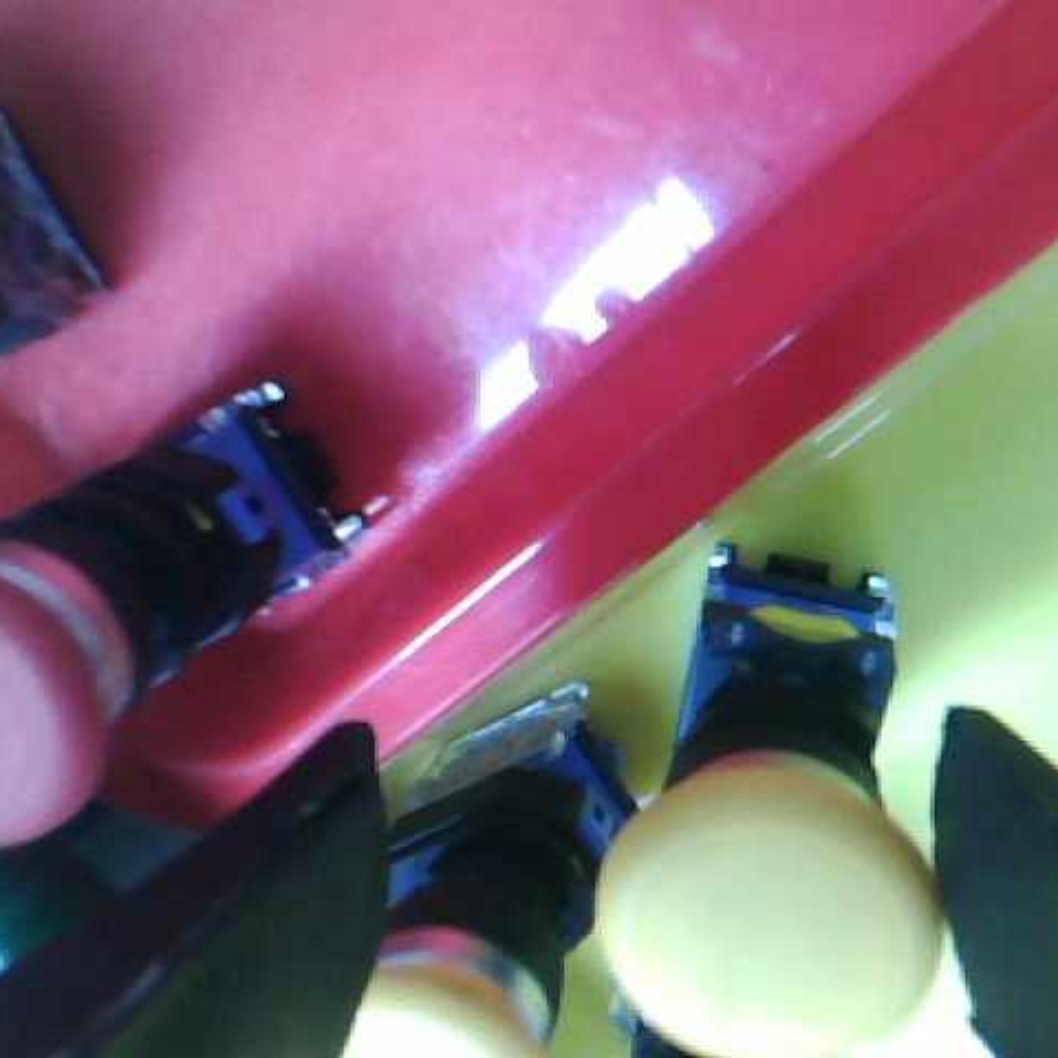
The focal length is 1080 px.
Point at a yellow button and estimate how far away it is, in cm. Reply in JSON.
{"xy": [772, 915], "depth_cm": 11.7}
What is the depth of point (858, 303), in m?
0.138
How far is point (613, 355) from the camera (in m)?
0.173
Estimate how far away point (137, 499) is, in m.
0.147
